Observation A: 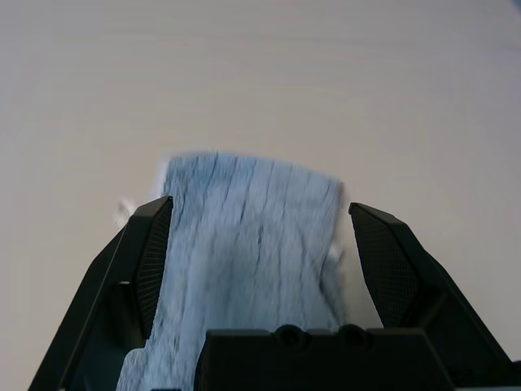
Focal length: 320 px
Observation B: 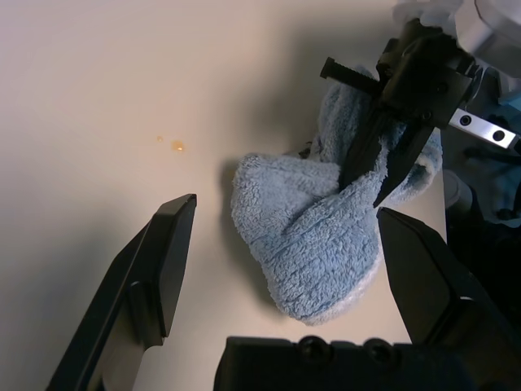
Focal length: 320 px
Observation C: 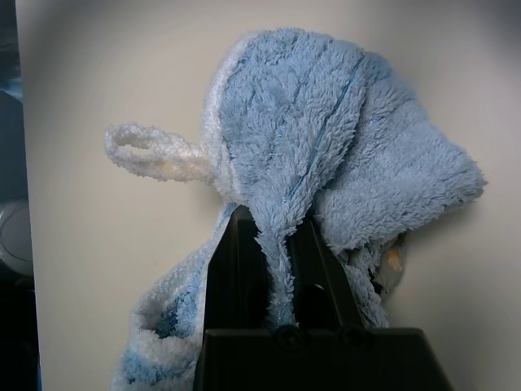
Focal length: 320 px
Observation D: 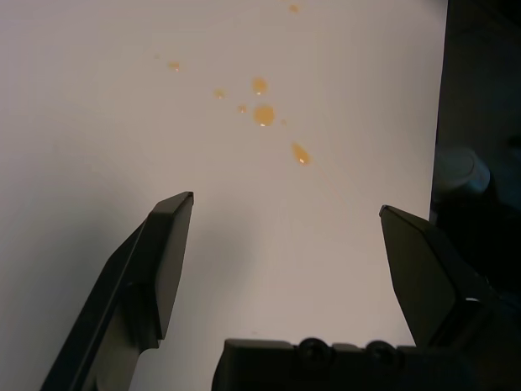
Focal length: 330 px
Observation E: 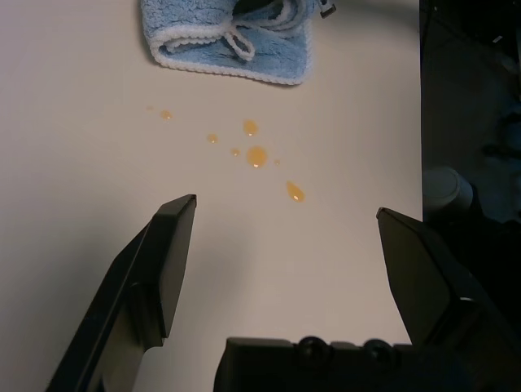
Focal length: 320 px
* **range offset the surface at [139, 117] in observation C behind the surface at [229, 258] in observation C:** 11.6 cm
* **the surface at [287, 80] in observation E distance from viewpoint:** 27.6 cm
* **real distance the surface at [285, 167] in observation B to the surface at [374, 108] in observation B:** 7.0 cm
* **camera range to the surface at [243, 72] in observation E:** 26.5 cm
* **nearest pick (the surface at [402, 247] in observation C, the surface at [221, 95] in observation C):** the surface at [221, 95] in observation C
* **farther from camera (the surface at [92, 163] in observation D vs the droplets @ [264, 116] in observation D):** the droplets @ [264, 116] in observation D
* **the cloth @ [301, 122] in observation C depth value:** 11.4 cm
